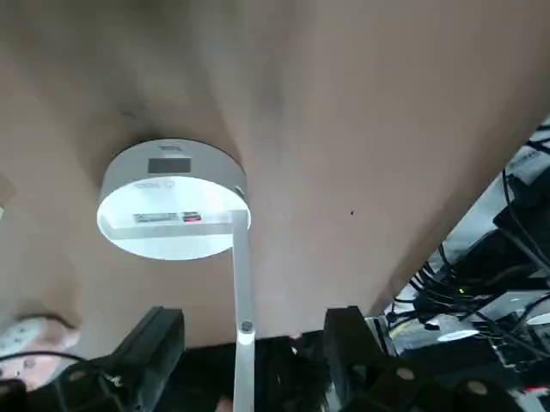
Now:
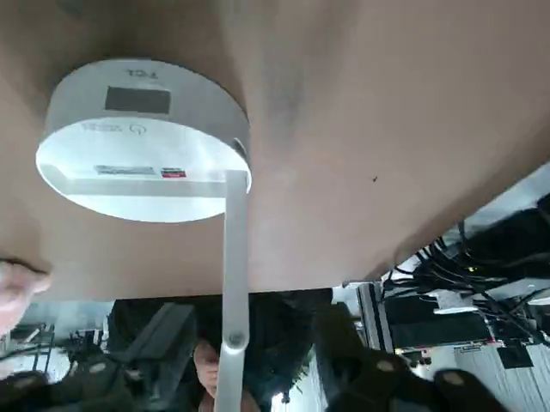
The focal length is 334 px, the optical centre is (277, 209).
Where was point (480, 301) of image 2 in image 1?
[481, 324]
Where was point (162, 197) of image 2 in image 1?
[184, 237]
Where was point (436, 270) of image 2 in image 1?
[430, 296]
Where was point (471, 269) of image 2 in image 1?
[461, 291]
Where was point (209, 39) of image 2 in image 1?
[214, 122]
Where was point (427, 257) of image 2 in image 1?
[421, 286]
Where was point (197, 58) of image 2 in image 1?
[206, 135]
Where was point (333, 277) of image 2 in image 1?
hidden
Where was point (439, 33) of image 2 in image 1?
[368, 103]
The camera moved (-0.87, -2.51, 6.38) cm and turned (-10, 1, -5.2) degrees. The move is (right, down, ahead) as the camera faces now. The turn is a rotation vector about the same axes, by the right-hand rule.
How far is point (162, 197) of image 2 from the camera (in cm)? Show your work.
Match in image 1: (184, 237)
Lens distortion: small
With the camera's turn undone = (184, 237) rotated by (10, -1, 5.2) degrees = (178, 170)
Parallax in y = 170 - 197 = -27 px
Pixels from centre = 170 - 209 = -39 px
Depth = (focal length * move down - pixels from centre * move ahead) / parallax = (334 * (-2.51) - (-39) * 6.38) / (-27) = (-838.34 - (-248.82)) / (-27) = -589.52 / (-27) = 21.8 cm
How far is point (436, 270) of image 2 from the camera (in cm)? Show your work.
Match in image 1: (430, 296)
Lens distortion: small
With the camera's turn undone = (430, 296) rotated by (10, -1, 5.2) degrees = (413, 248)
Parallax in x = 413 - 436 = -23 px
Pixels from centre = 413 - 277 = 136 px
Depth = (focal length * move right - pixels from centre * move ahead) / parallax = (334 * (-0.87) - 136 * 6.38) / (-23) = (-290.58 - 867.68) / (-23) = -1158.26 / (-23) = 50.4 cm
